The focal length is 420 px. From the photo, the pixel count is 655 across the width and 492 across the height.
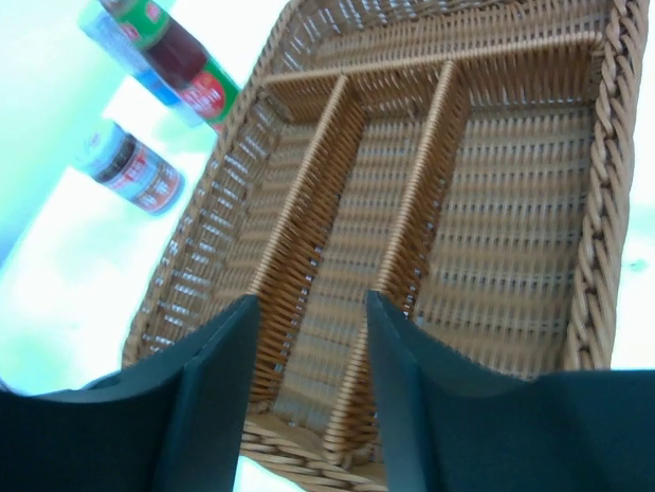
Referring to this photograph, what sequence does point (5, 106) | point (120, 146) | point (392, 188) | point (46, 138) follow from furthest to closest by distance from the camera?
point (46, 138) → point (5, 106) → point (120, 146) → point (392, 188)

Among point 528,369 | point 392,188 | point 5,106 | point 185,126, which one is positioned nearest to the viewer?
point 528,369

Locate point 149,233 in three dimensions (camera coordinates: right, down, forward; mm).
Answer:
(-196, -14, 457)

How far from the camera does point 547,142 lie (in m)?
0.269

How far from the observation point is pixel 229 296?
343 mm

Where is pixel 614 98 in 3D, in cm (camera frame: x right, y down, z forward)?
(14.3, -7.4, 20.7)

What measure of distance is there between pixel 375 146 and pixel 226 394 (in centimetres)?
26.3

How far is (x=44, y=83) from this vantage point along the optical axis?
2.133ft

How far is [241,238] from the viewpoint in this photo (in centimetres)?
36.6

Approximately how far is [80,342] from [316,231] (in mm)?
300

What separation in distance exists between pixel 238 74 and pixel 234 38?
0.086 metres

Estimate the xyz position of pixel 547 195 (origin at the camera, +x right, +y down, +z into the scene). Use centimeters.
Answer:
(13.5, -3.1, 25.5)

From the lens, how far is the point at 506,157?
27.9 centimetres

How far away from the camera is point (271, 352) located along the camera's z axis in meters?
0.281

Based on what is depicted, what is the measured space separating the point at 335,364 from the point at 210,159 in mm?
202

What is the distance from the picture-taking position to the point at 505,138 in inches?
11.22

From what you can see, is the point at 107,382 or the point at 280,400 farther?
the point at 280,400

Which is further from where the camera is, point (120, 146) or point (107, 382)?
point (120, 146)

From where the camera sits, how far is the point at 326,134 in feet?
1.014

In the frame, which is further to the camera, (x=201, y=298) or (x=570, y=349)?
(x=201, y=298)

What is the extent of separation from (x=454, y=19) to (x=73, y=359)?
49.3 cm

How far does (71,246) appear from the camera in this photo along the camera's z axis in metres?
0.529

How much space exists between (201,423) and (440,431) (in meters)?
0.056
